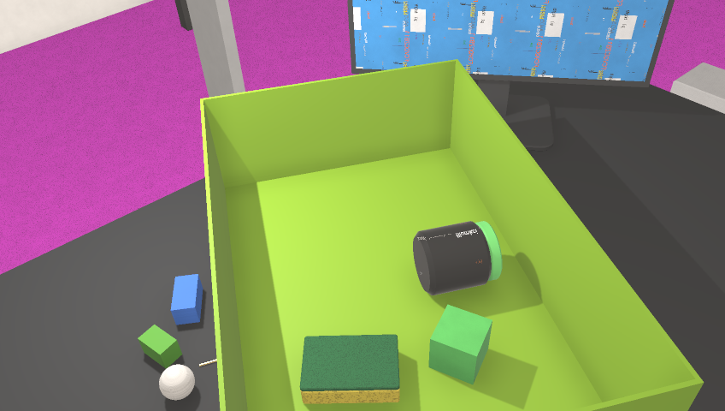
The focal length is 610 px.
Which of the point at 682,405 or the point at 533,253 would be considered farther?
the point at 533,253

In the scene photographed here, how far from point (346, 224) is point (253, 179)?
191 millimetres

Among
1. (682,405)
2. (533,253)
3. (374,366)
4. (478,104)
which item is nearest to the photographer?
(682,405)

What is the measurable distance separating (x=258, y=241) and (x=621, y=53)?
2.153 feet

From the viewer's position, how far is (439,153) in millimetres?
1052

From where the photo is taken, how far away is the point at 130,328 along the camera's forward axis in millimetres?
796

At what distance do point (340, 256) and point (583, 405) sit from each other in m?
0.371

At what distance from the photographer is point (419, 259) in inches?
31.64

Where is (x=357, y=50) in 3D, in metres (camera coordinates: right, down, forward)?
(-0.008, -0.273, 1.070)

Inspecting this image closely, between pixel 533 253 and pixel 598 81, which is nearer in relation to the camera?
pixel 533 253

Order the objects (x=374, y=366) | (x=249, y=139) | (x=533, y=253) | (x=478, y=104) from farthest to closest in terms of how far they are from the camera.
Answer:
(x=249, y=139), (x=478, y=104), (x=533, y=253), (x=374, y=366)

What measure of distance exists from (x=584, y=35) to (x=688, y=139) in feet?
0.892

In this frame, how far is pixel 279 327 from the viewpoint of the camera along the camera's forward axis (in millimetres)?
783

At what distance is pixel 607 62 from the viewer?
1.008m

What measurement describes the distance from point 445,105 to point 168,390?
604 mm

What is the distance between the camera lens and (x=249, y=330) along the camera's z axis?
2.567 feet

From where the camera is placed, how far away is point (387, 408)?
0.690 metres

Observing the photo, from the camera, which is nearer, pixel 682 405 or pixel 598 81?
pixel 682 405

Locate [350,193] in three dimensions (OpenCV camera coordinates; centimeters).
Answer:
(-1.9, -2.0, 98.1)

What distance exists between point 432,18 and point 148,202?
177.8cm

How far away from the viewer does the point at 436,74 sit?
960 mm

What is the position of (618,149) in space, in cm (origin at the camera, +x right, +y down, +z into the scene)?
(43.9, -9.6, 104.4)

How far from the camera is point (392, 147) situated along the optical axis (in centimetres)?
103.3
